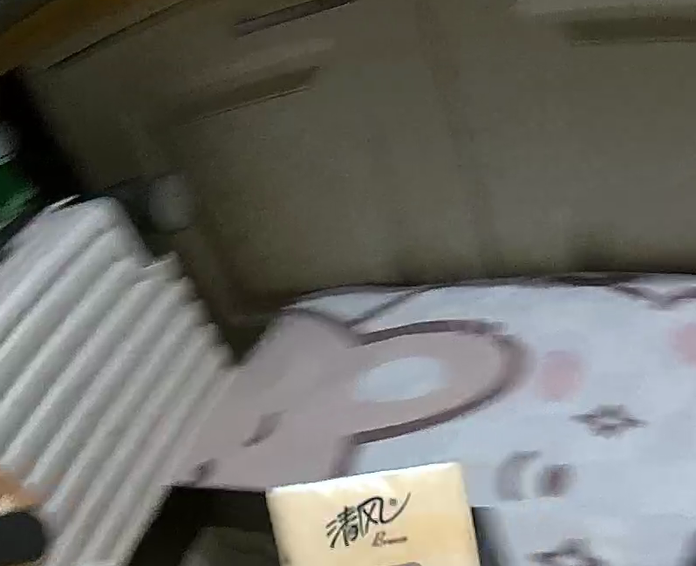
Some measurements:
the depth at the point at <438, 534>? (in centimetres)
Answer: 14.0 centimetres
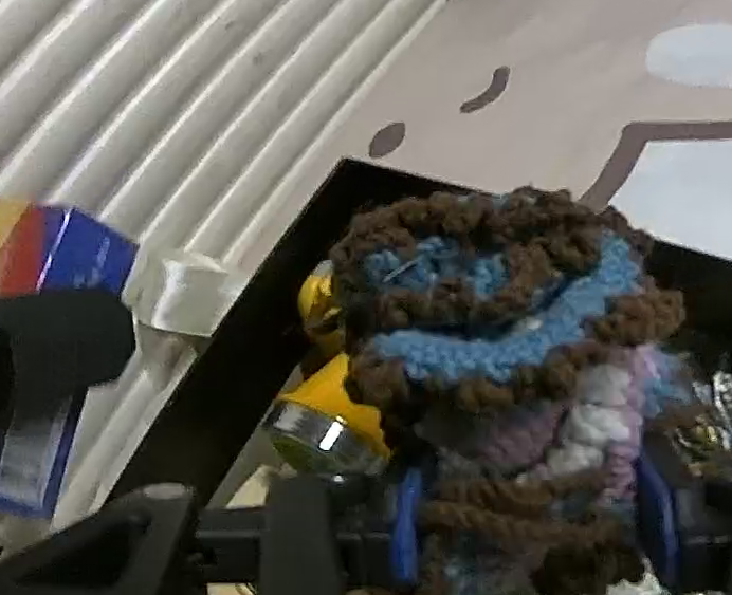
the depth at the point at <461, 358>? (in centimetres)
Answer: 11.4 centimetres
